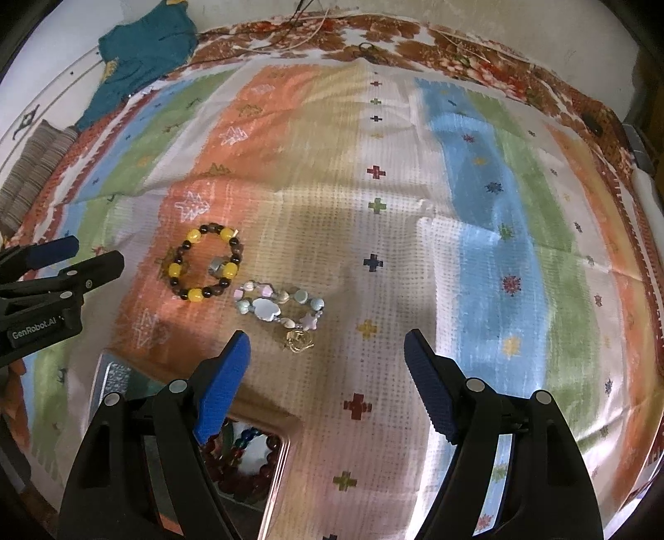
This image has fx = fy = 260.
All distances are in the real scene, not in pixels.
A straight line from pixel (296, 258) to pixel (472, 416) would be 17.8 centimeters long.
A straight line from pixel (435, 170) to pixel (445, 279) would be 13.2 centimeters long.
A straight line from pixel (380, 375) to pixel (510, 315) would be 13.2 centimeters long.
The depth of pixel (380, 375) is 16.8 centimeters.
Pixel (472, 416) appears at a camera distance of 6.0 centimeters.
The estimated depth of pixel (170, 170) from the camera is 26.6 centimeters.
The estimated depth of pixel (445, 279) from the camera is 20.2 centimeters.
Measured from the camera, pixel (296, 258) is 21.4 centimeters away.
